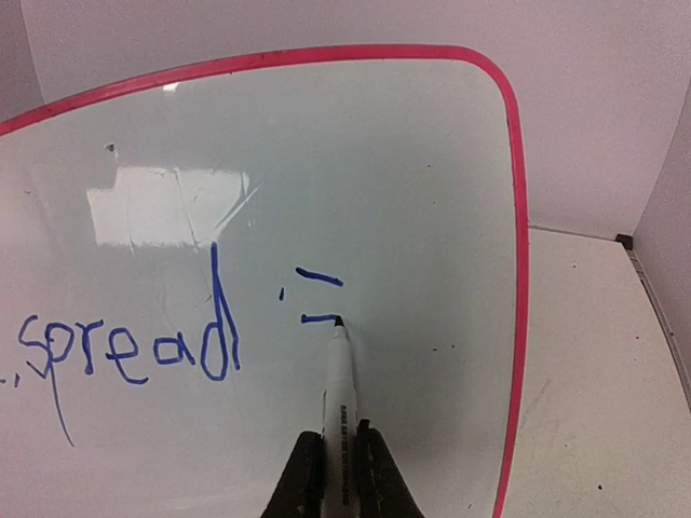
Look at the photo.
**Distance from the jaw tips to the marker near <337, 399> along the approach axis, in centimetres? A rough figure will do. Write numbers in words.**
One centimetre

